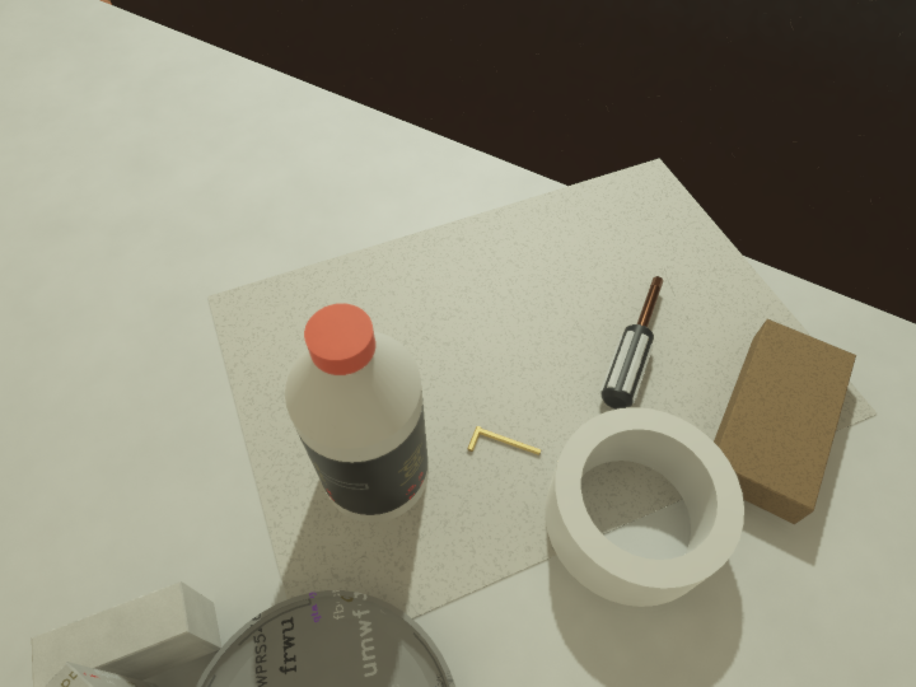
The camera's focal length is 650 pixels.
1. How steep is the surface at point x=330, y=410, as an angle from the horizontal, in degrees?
57
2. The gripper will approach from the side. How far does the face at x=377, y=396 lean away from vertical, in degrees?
33
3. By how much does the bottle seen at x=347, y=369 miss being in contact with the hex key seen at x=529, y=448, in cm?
2.7
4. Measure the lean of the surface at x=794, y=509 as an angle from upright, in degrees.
1
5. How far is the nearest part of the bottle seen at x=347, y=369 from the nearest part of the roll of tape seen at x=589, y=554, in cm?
7.6
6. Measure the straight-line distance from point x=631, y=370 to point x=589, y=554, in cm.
13.9
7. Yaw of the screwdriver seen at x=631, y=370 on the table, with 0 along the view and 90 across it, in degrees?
23
